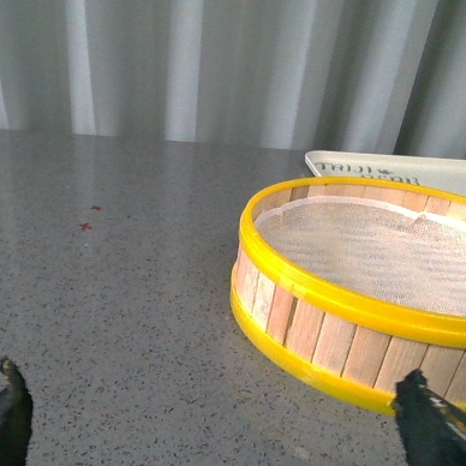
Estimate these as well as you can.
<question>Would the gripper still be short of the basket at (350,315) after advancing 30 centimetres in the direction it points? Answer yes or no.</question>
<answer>No</answer>
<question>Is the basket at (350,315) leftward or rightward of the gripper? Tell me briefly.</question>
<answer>Pretty sure it's right.</answer>
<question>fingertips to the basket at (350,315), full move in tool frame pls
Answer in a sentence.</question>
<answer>Move the gripper 8.6 centimetres to the right, 6.3 centimetres down and 13.1 centimetres forward.</answer>
